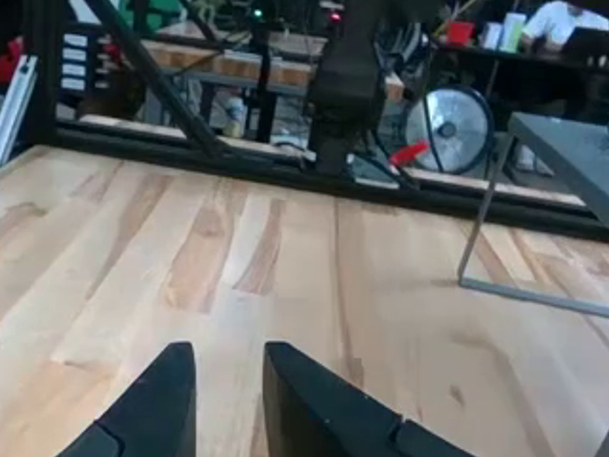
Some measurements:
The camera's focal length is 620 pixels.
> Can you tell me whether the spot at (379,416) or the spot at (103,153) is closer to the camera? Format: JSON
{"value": "spot at (379,416)"}
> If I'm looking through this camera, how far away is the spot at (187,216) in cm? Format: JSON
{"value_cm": 61.5}
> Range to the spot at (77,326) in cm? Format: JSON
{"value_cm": 39.5}
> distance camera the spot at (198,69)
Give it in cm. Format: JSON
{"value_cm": 170.6}
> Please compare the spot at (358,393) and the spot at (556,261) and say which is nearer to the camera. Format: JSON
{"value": "spot at (358,393)"}
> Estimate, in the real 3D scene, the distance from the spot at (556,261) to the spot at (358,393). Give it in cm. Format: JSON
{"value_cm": 65.1}
